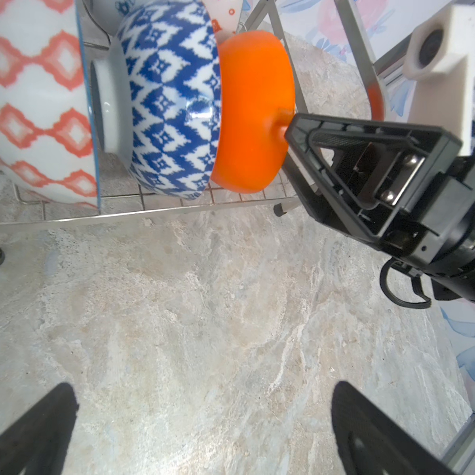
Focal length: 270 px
gripper-frame vertical shift to the blue-and-white bowl near (171, 102) (inches; use signs: + is up) = 3.4
claw tip to the red-diamond bowl near (27, 111) distance (inches) = 4.6
the blue-and-white bowl near (171, 102) sideways distance from gripper (inches; count right as positive) = -0.6
fingers to the blue-and-white bowl near (171, 102) forward along the approach axis (inches) = 3.4
